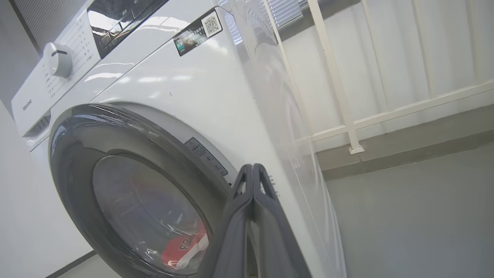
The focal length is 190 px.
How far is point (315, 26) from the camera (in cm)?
83.9
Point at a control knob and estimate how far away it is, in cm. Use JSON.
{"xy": [57, 60], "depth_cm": 29.0}
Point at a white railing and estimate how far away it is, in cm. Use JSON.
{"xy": [336, 78], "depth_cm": 87.3}
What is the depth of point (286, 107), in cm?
40.5
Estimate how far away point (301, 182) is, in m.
0.322
